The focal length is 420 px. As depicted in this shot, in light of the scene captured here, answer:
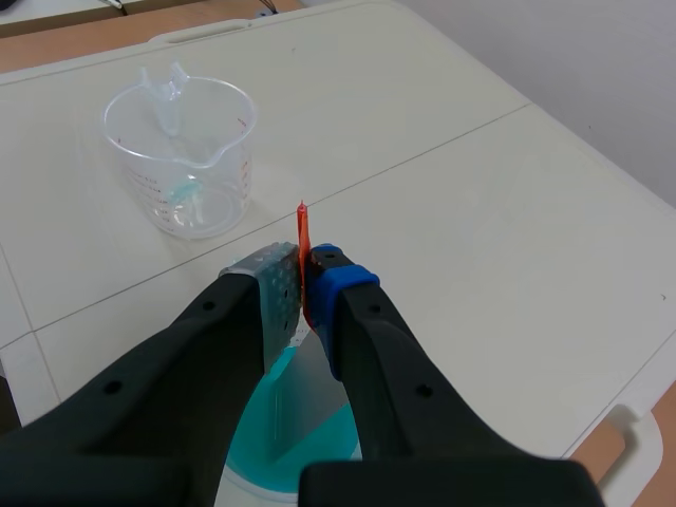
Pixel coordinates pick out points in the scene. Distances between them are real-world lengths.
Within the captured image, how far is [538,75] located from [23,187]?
0.643m

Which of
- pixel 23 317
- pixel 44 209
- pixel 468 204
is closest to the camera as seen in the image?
pixel 23 317

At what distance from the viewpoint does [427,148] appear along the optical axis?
414 mm

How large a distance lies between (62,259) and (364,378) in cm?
29.4

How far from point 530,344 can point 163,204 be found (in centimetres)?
28.6

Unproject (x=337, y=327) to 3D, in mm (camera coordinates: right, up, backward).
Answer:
(-2, -20, -106)

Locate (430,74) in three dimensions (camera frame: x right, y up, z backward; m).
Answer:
(0.102, 0.208, -0.485)

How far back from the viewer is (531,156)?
1.412ft

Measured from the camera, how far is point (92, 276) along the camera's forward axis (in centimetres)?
28.8

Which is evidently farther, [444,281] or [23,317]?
[444,281]

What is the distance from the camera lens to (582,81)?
56.0 cm

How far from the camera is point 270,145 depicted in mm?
385

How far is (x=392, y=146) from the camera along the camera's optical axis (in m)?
0.408

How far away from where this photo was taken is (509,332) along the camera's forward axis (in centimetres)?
31.7

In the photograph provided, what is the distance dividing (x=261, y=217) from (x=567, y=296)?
0.263 meters

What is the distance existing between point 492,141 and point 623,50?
0.801ft

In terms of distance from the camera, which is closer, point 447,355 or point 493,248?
point 447,355

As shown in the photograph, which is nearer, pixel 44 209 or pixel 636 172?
pixel 44 209

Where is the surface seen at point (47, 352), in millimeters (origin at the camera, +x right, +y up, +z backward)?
(-186, -64, -256)

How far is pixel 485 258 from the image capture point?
0.351m

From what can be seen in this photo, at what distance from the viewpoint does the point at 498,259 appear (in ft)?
1.156

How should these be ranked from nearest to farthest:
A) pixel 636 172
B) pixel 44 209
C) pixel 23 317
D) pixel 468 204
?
pixel 23 317
pixel 44 209
pixel 468 204
pixel 636 172

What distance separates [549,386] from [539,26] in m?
0.511
